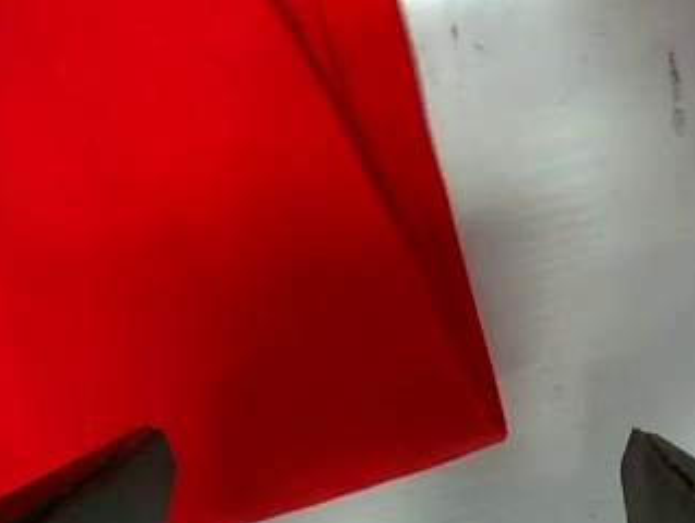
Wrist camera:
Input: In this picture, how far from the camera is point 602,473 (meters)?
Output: About 0.179 m.
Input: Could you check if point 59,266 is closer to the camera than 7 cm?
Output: Nope.
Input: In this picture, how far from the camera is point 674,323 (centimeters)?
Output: About 16.8 cm.
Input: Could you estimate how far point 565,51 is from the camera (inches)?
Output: About 6.1 in.
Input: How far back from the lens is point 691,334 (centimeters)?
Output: About 16.8 cm.
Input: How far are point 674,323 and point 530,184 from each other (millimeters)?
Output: About 42 mm.
